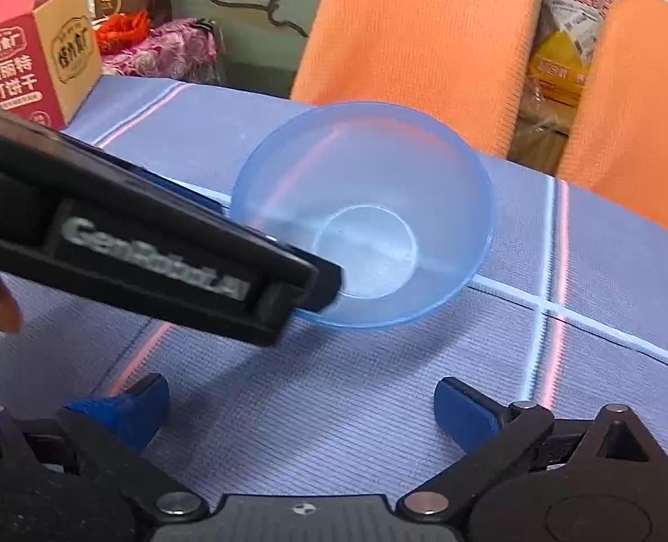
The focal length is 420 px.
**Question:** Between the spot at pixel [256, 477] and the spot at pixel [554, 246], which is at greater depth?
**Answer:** The spot at pixel [554, 246] is more distant.

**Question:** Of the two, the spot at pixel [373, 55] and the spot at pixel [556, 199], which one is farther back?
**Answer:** It's the spot at pixel [373, 55].

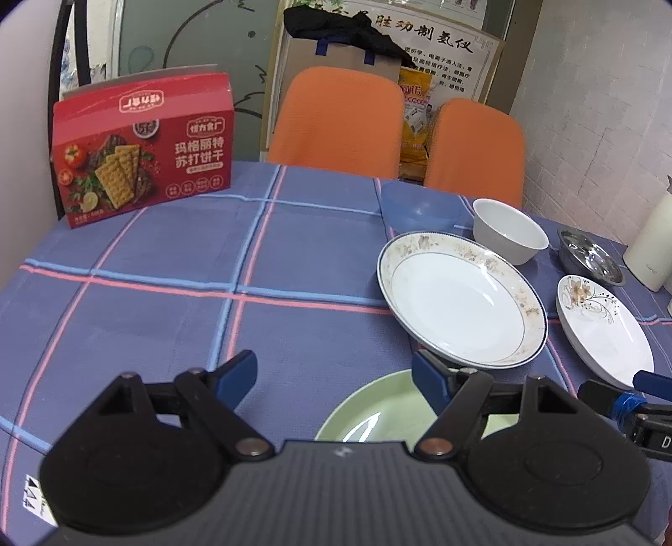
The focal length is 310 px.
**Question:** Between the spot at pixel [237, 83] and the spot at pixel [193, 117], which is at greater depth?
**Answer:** The spot at pixel [237, 83] is more distant.

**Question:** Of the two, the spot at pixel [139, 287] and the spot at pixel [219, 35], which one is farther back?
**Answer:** It's the spot at pixel [219, 35].

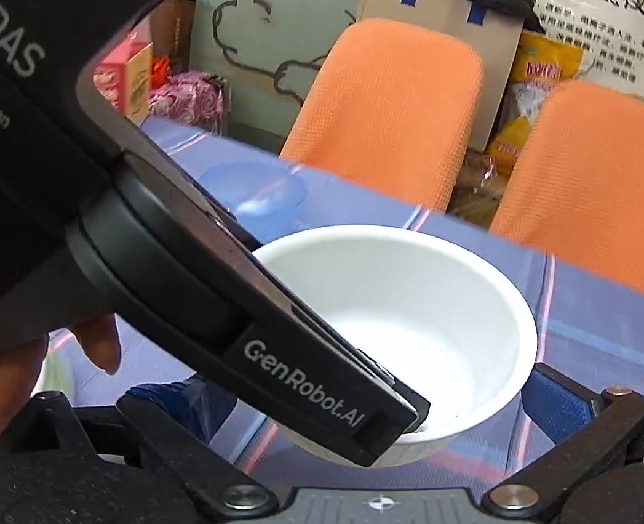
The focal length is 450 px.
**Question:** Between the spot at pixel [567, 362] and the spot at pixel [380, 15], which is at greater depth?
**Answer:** The spot at pixel [380, 15] is more distant.

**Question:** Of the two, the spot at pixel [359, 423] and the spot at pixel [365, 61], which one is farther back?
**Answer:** It's the spot at pixel [365, 61].

